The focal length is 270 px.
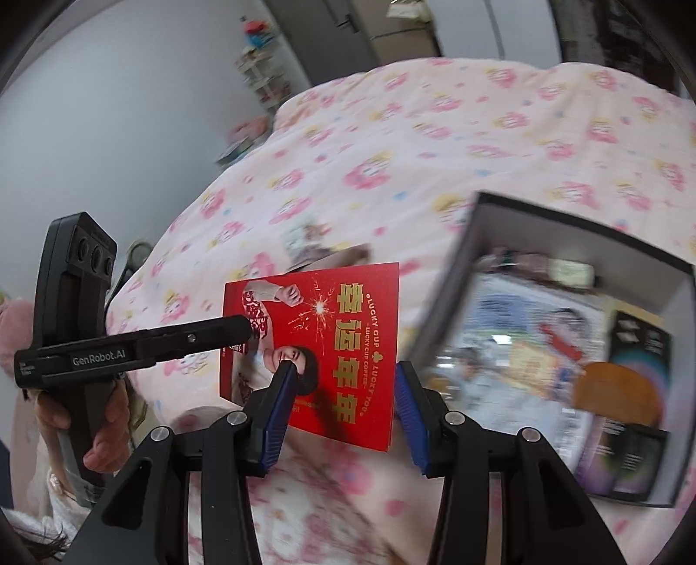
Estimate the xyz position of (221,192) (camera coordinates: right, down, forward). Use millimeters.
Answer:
(-321, -272, 608)

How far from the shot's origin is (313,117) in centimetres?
75.8

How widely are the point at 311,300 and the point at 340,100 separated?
3.012 ft

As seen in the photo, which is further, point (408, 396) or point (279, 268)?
point (279, 268)

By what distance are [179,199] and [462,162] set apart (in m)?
2.071

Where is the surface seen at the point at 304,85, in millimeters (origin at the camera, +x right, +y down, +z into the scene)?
(-415, -2195, 2122)

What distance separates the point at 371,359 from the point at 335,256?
25.8 cm

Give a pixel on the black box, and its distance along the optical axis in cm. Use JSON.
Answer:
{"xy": [479, 244], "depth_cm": 26.9}

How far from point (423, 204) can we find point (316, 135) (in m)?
0.466

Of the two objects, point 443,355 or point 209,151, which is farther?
point 209,151

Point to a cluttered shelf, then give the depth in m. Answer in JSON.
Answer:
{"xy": [261, 74], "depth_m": 1.649}

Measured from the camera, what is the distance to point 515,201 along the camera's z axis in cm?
21.8

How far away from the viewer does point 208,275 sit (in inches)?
18.48

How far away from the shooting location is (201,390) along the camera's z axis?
0.315 m

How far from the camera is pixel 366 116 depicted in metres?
0.631

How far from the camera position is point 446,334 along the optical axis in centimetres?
23.8

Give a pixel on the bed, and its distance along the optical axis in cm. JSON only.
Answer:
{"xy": [435, 131], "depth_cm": 49.1}

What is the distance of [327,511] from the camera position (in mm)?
197

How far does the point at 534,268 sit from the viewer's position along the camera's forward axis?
232mm

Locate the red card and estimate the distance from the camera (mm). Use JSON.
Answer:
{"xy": [331, 348], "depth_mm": 118}

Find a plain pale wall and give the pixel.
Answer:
[131,109]

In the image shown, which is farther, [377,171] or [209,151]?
[209,151]
